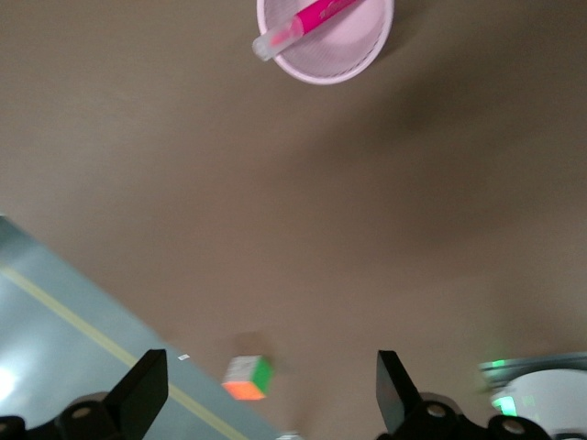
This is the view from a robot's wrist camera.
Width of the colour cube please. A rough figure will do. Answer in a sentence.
A gripper closing on the colour cube needs an opening of about 89mm.
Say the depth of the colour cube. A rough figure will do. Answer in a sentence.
The camera sees the colour cube at a depth of 653mm.
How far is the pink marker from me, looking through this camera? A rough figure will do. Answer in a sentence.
Measured from the camera, the pink marker is 245mm away.
